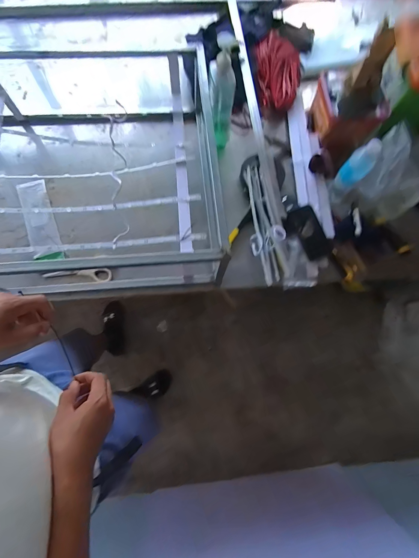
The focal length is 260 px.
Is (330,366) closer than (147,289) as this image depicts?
No

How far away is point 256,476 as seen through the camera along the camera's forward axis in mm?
1222

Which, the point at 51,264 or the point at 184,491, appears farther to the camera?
the point at 184,491

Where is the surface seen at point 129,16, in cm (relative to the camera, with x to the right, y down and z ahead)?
(-30.6, -100.2, 100.4)

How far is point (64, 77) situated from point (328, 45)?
929 mm

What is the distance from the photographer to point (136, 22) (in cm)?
100.8

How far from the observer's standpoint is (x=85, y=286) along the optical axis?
0.701 m

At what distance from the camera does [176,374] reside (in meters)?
1.323

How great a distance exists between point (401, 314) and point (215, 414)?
115.1cm

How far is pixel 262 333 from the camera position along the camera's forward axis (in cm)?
131.5

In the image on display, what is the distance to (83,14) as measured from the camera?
1.000 metres

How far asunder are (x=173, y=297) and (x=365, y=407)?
1.163m

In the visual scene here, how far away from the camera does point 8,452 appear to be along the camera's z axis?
292mm

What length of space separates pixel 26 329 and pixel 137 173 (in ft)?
1.658

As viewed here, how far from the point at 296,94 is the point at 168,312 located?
108.8 cm

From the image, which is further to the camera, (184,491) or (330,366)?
(330,366)

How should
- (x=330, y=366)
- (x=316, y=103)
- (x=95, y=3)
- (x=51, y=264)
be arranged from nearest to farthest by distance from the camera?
(x=51, y=264)
(x=316, y=103)
(x=95, y=3)
(x=330, y=366)

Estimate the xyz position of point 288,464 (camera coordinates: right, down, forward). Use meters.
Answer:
(0.380, 0.888, 1.260)

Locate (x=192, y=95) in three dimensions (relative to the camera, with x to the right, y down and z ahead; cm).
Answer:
(-5.4, -58.3, 83.3)

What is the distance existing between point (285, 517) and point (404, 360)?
1043 mm

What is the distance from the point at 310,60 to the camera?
37.96 inches

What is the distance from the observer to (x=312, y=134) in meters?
0.875

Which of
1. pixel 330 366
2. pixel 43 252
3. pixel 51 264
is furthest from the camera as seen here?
pixel 330 366
